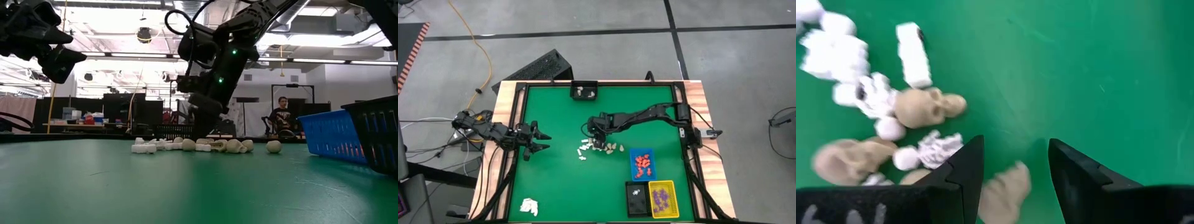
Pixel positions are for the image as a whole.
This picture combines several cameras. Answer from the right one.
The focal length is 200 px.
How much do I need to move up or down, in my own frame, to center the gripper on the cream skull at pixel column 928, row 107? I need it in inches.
0.9 up
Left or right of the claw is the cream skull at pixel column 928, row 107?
left
